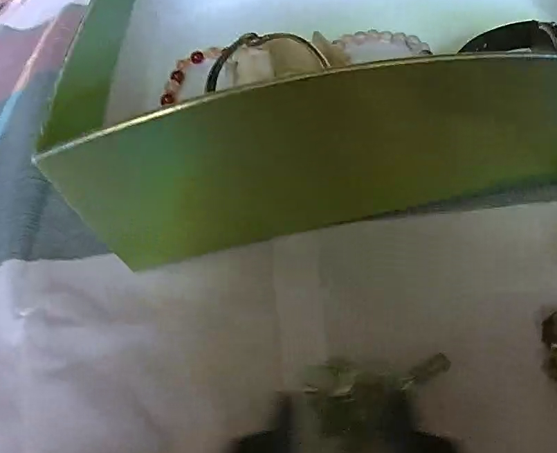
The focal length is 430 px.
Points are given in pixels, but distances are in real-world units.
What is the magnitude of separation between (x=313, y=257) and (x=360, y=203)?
2.6cm

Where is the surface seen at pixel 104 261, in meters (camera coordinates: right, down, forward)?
(-0.074, 0.012, 0.170)

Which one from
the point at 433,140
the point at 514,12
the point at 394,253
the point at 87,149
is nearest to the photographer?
the point at 87,149

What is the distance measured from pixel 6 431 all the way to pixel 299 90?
0.551 feet

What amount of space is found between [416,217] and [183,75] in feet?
0.496

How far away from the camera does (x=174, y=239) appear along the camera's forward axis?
15.1 cm

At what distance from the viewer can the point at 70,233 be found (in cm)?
18.1

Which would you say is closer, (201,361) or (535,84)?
(535,84)

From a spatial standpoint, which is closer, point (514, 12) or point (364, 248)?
point (364, 248)

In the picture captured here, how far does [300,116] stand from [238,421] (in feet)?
0.313

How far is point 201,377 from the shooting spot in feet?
0.451

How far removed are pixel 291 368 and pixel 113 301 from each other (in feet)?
0.251

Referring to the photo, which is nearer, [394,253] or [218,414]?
[218,414]

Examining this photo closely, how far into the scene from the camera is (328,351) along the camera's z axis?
0.136 metres

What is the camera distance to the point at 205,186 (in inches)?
5.14

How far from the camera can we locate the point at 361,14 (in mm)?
244

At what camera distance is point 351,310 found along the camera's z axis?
142 millimetres

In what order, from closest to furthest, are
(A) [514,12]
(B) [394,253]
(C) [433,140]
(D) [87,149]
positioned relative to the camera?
(D) [87,149], (C) [433,140], (B) [394,253], (A) [514,12]

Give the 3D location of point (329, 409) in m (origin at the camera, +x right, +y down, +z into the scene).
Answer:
(0.015, 0.057, 0.124)

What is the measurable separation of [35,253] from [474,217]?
0.194 m

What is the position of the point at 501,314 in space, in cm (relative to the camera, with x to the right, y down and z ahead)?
(7.8, 2.9, 13.3)

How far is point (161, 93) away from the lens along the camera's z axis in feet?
0.728

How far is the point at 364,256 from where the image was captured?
153 mm
